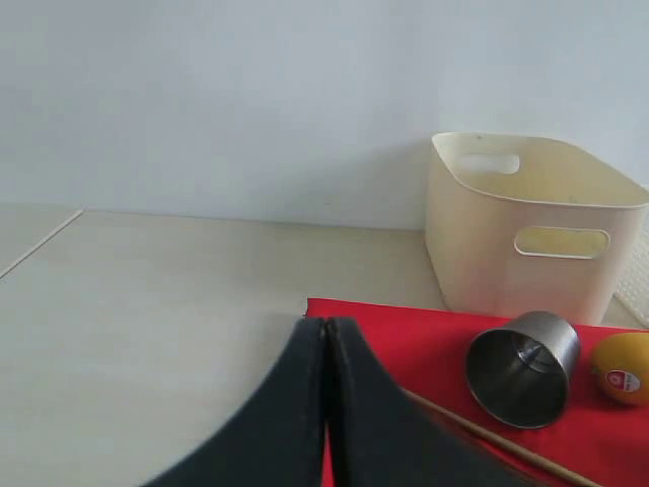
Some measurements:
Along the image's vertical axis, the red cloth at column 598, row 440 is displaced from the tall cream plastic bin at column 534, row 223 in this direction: down.
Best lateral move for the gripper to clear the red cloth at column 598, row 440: left.
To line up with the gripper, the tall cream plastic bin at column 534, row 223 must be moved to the left in this image.
